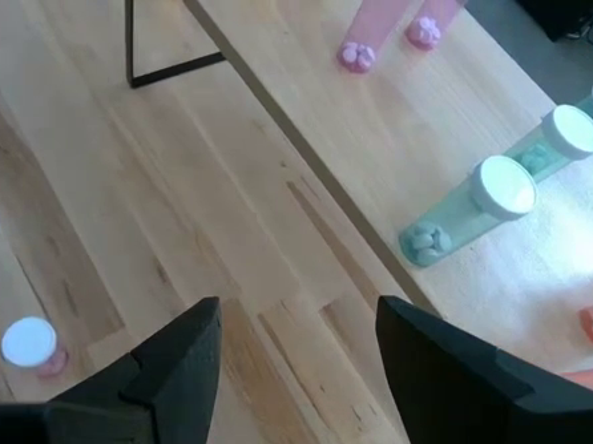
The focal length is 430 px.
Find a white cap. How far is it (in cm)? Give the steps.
Pixel: (503, 181)
Endpoints: (478, 164), (526, 212)
Size in pixels = sqrt((526 - 478)^2 + (212 - 164)^2) = 68 px
True size: about 2.5 cm
Depth = focal length * true size / size in pixels = 430 * 2.5 / 68 = 15.8 cm
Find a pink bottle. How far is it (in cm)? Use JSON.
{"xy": [430, 20], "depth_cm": 29.9}
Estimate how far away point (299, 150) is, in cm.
23.5
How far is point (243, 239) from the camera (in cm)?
36.0
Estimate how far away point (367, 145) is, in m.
0.24
